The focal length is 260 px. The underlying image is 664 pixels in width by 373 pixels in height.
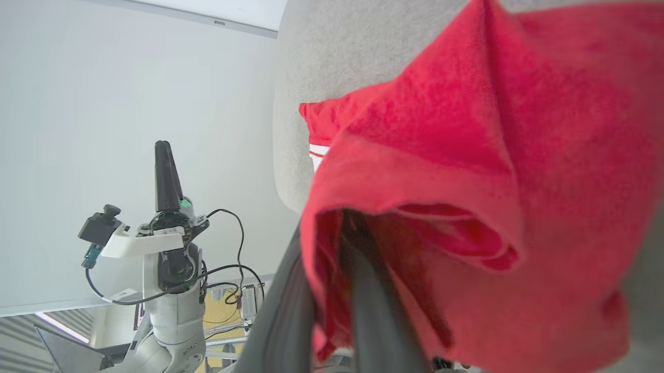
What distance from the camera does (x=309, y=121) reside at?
1.018 ft

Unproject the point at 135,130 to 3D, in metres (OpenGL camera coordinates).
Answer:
(-0.615, 0.167, -0.782)

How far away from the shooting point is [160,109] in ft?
2.637

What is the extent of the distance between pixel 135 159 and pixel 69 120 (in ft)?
0.640

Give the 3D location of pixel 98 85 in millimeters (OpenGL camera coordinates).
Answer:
(-694, 294, -729)

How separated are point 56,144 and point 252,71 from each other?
67.0 centimetres

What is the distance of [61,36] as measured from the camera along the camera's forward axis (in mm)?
663

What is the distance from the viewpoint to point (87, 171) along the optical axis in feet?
2.451

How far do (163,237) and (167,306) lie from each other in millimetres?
129

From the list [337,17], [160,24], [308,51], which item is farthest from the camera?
[160,24]

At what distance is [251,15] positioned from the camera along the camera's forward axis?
3.009ft

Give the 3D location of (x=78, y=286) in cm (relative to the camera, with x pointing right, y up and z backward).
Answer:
(-76.6, -31.2, -72.9)

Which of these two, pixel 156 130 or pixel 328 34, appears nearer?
pixel 328 34

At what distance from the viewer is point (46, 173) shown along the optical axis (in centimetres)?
71.9

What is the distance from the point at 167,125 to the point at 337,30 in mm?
748

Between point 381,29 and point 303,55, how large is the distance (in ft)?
0.738

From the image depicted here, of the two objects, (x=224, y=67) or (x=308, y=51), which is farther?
(x=224, y=67)

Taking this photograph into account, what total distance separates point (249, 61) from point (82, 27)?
1.682ft

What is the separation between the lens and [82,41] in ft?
2.306

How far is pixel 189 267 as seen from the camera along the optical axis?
0.323 m

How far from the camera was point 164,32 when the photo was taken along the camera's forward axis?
2.947ft

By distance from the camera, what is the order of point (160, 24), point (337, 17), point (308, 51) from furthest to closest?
point (160, 24)
point (308, 51)
point (337, 17)

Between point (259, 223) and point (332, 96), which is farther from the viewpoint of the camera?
point (259, 223)
